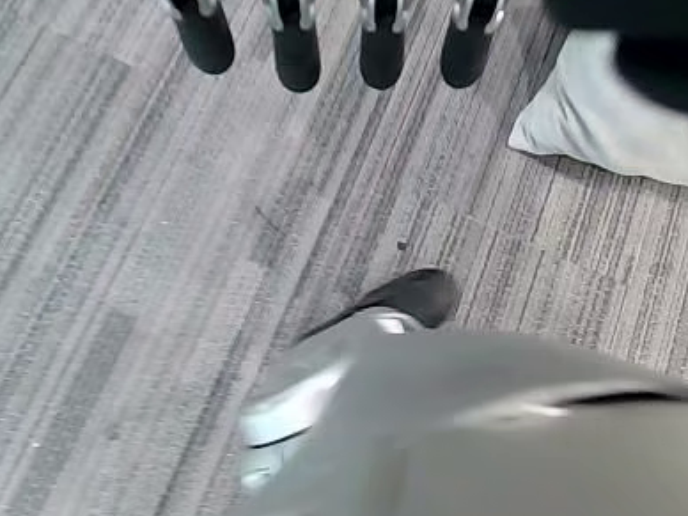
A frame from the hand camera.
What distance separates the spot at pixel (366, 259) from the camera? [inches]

24.6

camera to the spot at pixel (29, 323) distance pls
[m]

0.578

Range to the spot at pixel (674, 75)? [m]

0.085

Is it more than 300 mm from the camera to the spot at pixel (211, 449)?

yes

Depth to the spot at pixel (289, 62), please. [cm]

16.2

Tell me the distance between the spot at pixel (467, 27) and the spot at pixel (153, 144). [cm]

53.8

